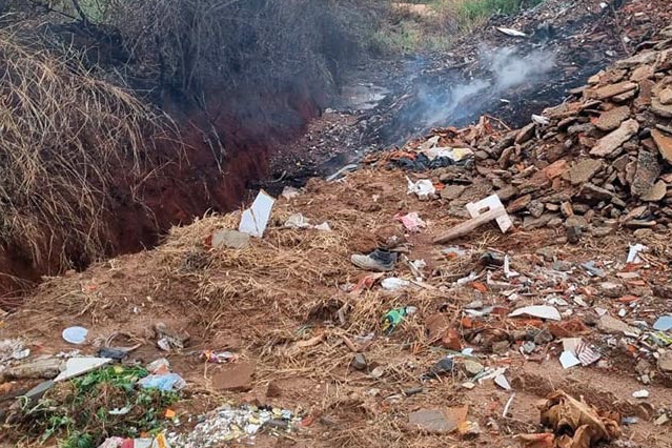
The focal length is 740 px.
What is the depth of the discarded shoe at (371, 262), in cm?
560.5
